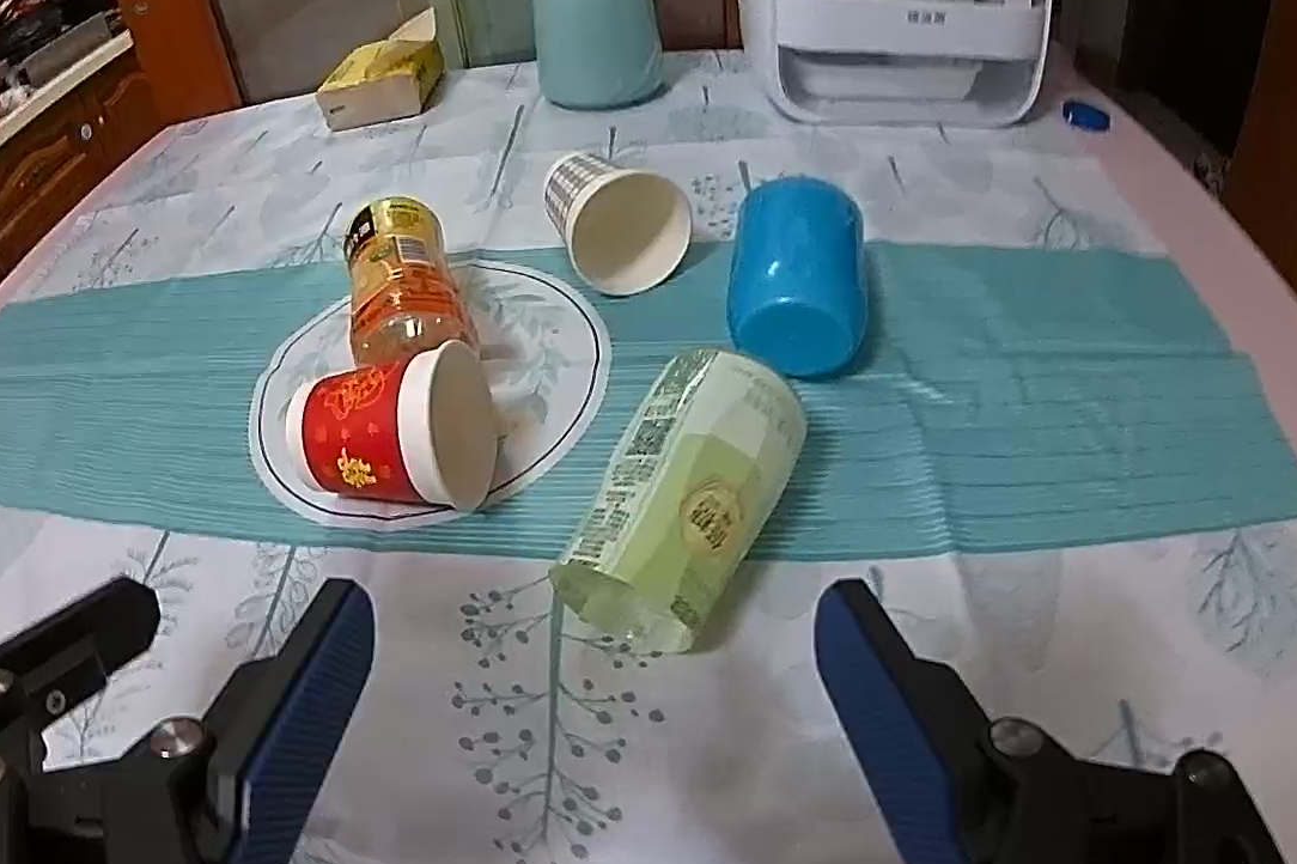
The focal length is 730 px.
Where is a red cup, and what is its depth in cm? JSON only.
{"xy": [408, 430], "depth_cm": 27.9}
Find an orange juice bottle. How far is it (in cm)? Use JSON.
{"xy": [408, 306], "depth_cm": 33.0}
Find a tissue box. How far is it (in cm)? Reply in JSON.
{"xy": [388, 79], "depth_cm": 62.8}
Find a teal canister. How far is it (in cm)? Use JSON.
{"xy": [601, 58], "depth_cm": 57.3}
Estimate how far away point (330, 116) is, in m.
0.651
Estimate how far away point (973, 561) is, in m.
0.268
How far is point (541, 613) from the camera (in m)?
0.280
